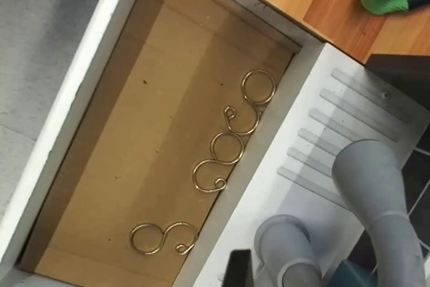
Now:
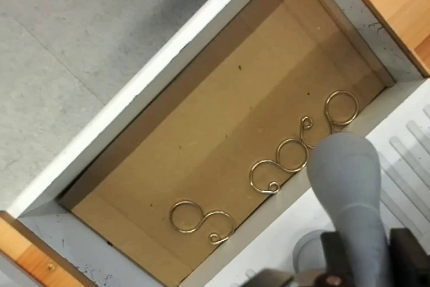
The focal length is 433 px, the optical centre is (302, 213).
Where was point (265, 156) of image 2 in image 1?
[202, 157]
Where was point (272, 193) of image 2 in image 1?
[220, 190]
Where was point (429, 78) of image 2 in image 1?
[327, 43]
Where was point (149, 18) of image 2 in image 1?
[44, 38]
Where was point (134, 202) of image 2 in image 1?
[92, 243]
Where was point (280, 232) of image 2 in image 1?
[236, 232]
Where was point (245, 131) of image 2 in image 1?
[173, 141]
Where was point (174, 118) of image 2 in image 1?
[99, 151]
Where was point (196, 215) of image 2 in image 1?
[156, 234]
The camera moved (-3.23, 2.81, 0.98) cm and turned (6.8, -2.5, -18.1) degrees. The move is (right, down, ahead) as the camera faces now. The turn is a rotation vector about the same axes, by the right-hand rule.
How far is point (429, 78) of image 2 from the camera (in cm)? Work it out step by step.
In image 1: (327, 43)
Lens distortion: small
Without the rotation = (327, 43) rotated by (-6.8, 2.5, 18.1) degrees = (387, 117)
Parallax in x = 387 − 429 = -42 px
Pixels from centre = 387 − 302 = 85 px
Depth = (focal length × move right − pixels from centre × move ahead) / parallax = (433 × (-3.23) − 85 × 0.98) / (-42) = (-1398.59 − 83.3) / (-42) = -1481.89 / (-42) = 35.3 cm
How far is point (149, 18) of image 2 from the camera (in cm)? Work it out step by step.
In image 1: (44, 38)
Lens distortion: small
Without the rotation = (44, 38) rotated by (-6.8, 2.5, 18.1) degrees = (134, 35)
Parallax in y = 35 − 18 = 17 px
Pixels from centre = 35 − 213 = -178 px
Depth = (focal length × move down − pixels from centre × move ahead) / parallax = (433 × 2.81 − (-178) × 0.98) / 17 = (1216.73 − (-174.44)) / 17 = 1391.17 / 17 = 81.8 cm
